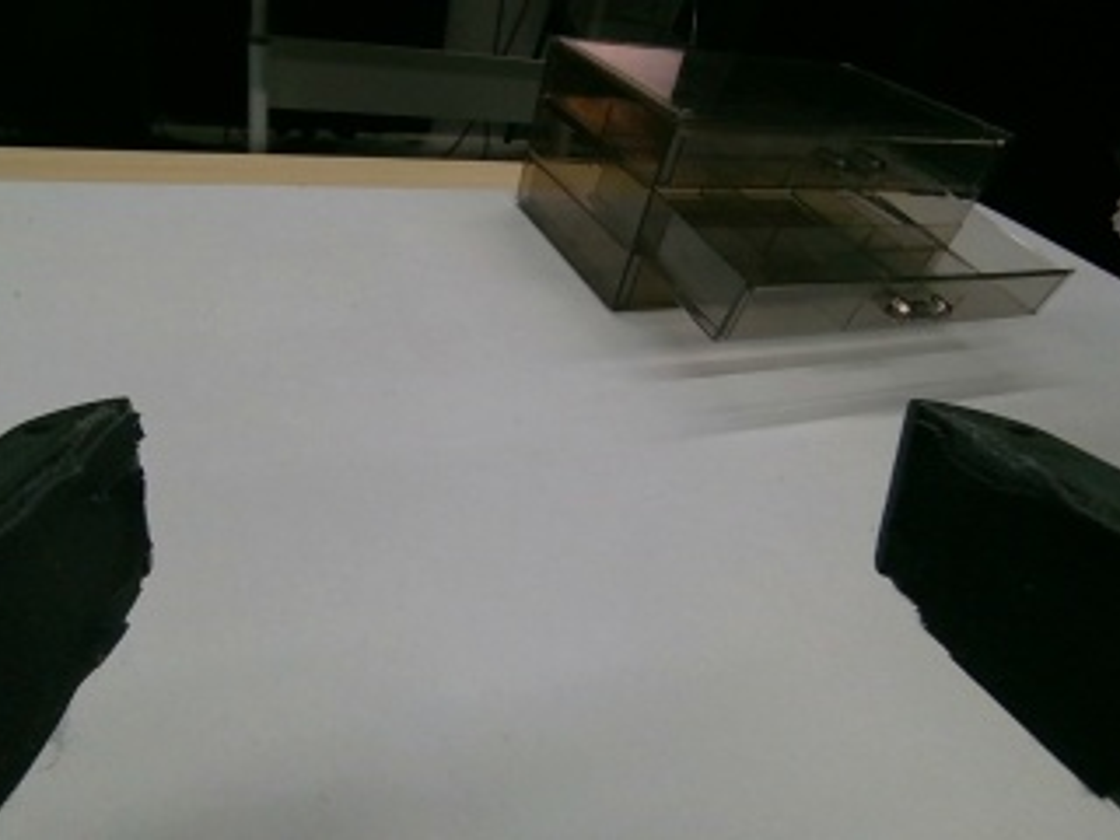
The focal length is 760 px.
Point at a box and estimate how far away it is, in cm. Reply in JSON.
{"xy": [754, 187], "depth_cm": 38.6}
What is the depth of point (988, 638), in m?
0.084
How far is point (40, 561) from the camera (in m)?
0.069
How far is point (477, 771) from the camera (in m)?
0.203
